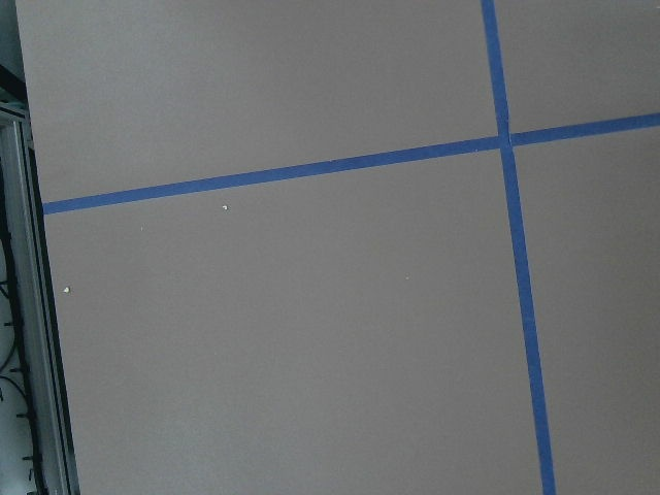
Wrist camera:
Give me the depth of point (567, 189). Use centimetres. 37.4 centimetres.
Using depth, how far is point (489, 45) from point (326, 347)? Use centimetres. 27.6 centimetres.
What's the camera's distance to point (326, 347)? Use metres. 0.401 metres.
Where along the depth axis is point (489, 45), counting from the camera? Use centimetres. 37.8 centimetres.
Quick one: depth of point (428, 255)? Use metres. 0.388 metres.
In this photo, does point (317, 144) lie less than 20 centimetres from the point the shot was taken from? No.
